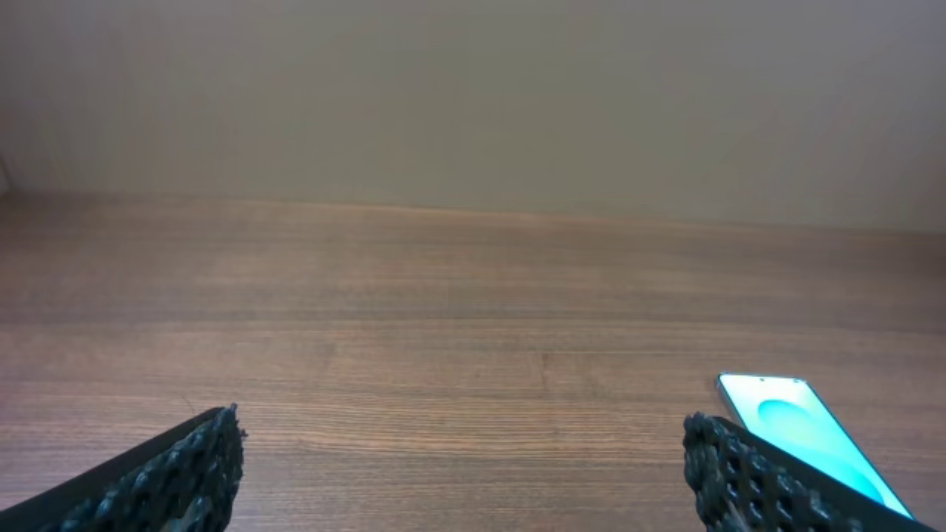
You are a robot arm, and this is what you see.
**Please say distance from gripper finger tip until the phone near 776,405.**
338 mm.

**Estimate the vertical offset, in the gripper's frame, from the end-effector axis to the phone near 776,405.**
169 mm down.

